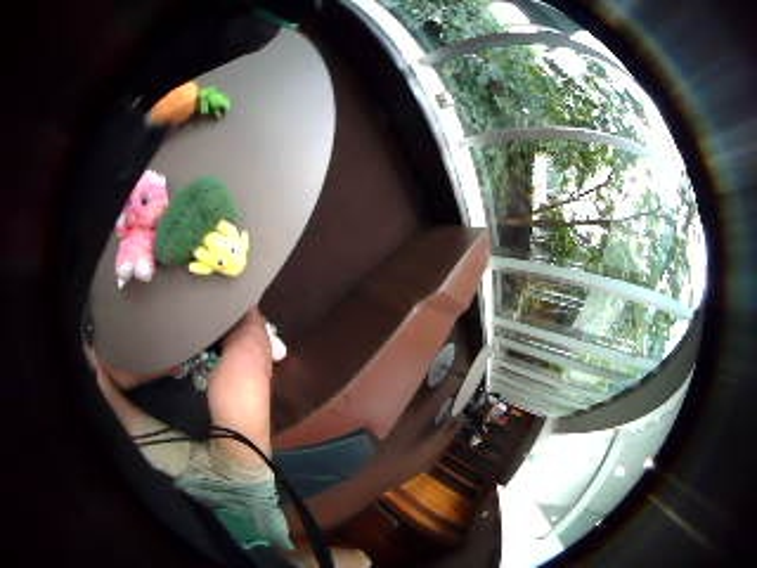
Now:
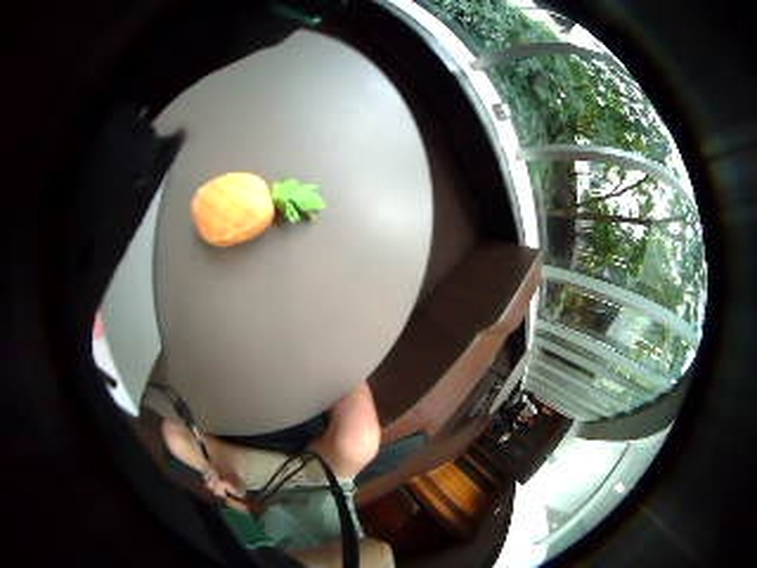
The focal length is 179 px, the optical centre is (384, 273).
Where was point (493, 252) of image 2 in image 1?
[436, 234]
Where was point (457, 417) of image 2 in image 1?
[422, 425]
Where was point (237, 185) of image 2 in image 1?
out of view
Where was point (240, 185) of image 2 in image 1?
out of view
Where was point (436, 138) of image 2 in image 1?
[379, 123]
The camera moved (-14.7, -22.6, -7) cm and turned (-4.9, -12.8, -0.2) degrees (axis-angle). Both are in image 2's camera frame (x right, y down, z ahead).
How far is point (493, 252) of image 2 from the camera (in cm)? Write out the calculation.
Same point in image 1: (436, 234)
Lens distortion: too large to triangulate
Depth by eye ≈ 116.7 cm
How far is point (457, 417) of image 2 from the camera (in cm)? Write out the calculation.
Same point in image 1: (422, 425)
Lens distortion: too large to triangulate
Depth by eye ≈ 264.1 cm
